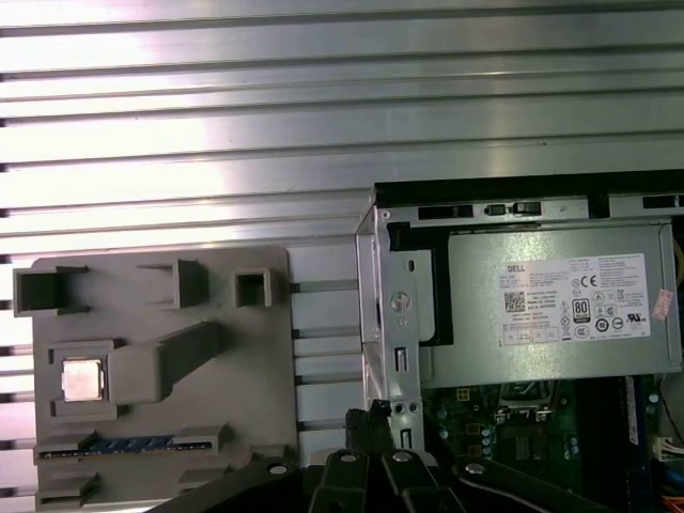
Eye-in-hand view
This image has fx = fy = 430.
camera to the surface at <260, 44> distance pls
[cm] The camera is 37.6 centimeters from the surface at <260, 44>.
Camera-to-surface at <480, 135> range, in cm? It's roughly 37.8 centimeters from the lens.
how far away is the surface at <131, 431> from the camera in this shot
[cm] About 35.6 centimeters from the camera.
